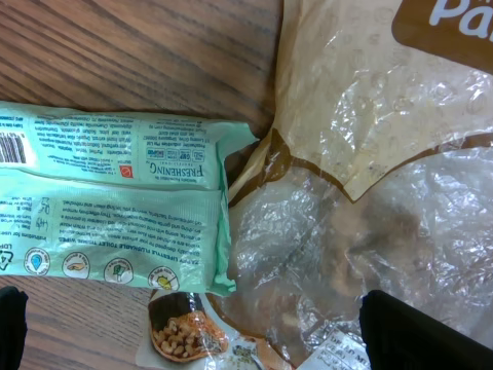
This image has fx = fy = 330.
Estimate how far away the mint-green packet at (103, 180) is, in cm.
13.4
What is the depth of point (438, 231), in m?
0.110
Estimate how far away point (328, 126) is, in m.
0.110
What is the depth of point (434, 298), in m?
0.118
